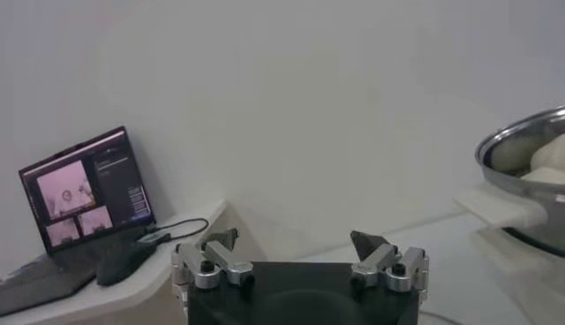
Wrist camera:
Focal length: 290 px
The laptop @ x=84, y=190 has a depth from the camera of 751 mm.
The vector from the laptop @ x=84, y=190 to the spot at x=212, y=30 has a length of 525 mm.
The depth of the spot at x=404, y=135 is 638 mm.
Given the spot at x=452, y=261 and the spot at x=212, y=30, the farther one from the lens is the spot at x=212, y=30.
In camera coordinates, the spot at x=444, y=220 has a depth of 649 mm.
